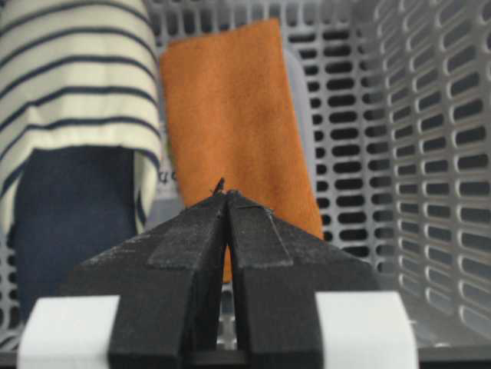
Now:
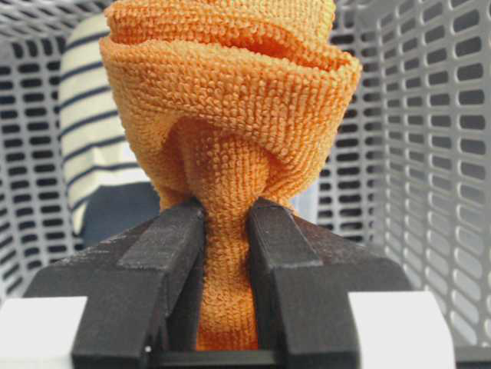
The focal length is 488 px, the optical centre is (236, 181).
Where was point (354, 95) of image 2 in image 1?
[352, 96]
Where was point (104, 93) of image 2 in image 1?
[49, 42]
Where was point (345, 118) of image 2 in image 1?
[342, 121]
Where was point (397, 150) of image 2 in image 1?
[408, 145]
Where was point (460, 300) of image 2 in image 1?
out of view
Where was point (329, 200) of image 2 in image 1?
[328, 218]
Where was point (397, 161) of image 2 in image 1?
[408, 157]
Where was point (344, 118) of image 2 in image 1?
[341, 120]
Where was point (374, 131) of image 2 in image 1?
[377, 134]
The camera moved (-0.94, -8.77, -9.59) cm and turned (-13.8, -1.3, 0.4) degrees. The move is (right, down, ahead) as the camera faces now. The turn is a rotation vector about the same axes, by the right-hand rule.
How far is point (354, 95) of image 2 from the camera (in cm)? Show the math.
Same point in image 1: (352, 96)
Lens distortion: small
Without the rotation = (352, 96) rotated by (13.8, 1.3, -0.4) degrees = (372, -35)
Parallax in y = -35 - 95 = -130 px
Pixels from centre = -35 - 181 = -216 px
Depth = (focal length * move down - pixels from centre * move ahead) / parallax = (488 * (-8.77) - (-216) * (-9.59)) / (-130) = (-4279.76 - 2071.44) / (-130) = -6351.2 / (-130) = 48.9 cm
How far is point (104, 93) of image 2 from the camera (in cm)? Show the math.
Same point in image 1: (49, 42)
Lens distortion: small
Without the rotation = (49, 42) rotated by (13.8, 1.3, -0.4) degrees = (41, -94)
Parallax in y = -94 - 93 = -187 px
Pixels from centre = -94 - 181 = -275 px
Depth = (focal length * move down - pixels from centre * move ahead) / parallax = (488 * (-8.77) - (-275) * (-9.59)) / (-187) = (-4279.76 - 2637.25) / (-187) = -6917.01 / (-187) = 37.0 cm
